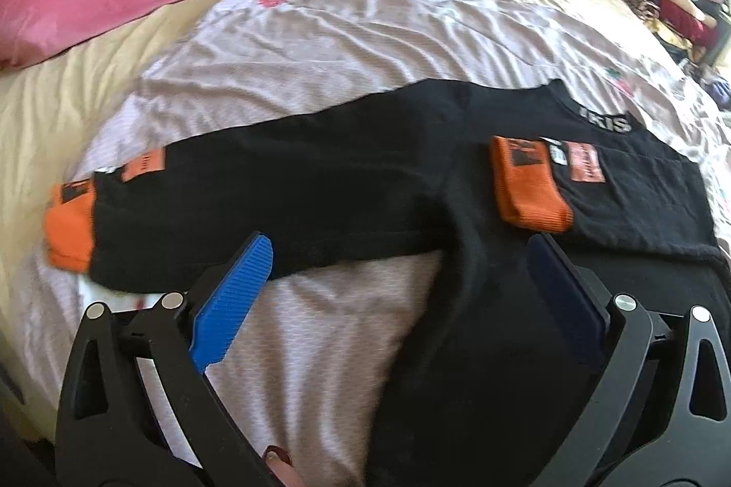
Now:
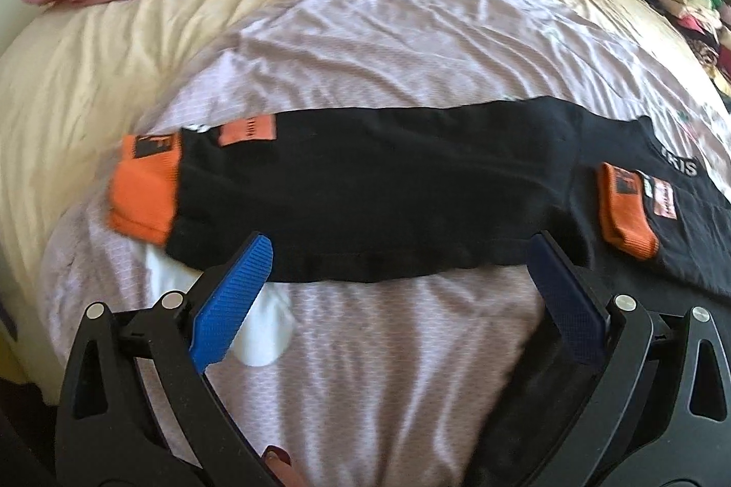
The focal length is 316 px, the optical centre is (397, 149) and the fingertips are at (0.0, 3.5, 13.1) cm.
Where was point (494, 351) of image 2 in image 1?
[367, 347]
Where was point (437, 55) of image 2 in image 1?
[315, 61]
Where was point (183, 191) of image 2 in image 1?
[97, 225]
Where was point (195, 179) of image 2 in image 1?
[106, 214]
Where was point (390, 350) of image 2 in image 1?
[263, 349]
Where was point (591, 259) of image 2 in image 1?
[471, 243]
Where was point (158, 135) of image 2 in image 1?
[78, 181]
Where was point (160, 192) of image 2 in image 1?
[82, 229]
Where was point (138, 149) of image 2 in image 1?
[64, 195]
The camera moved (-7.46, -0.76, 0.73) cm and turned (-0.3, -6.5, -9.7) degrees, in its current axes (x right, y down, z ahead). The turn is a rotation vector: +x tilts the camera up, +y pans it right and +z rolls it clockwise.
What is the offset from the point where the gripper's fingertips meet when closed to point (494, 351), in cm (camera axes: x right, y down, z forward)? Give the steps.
In image 1: (367, 347)
Lens distortion: too large to triangulate
Depth: about 14.9 cm
Right of the camera: about 5.6 cm
Down from the camera: about 11.7 cm
Offset = (right, down, depth) - fingertips = (5.6, 11.7, 14.9) - (0.0, 3.5, 13.1) = (5.6, 8.2, 1.8) cm
Would the fingertips close on that exact spot? no
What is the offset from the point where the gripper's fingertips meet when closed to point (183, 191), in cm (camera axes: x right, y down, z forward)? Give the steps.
In image 1: (97, 225)
Lens distortion: too large to triangulate
Depth: about 16.5 cm
Right of the camera: about -13.5 cm
Down from the camera: about 2.6 cm
Offset = (right, down, depth) - fingertips = (-13.5, 2.6, 16.5) - (0.0, 3.5, 13.1) = (-13.5, -0.9, 3.4) cm
Would the fingertips close on that exact spot? no
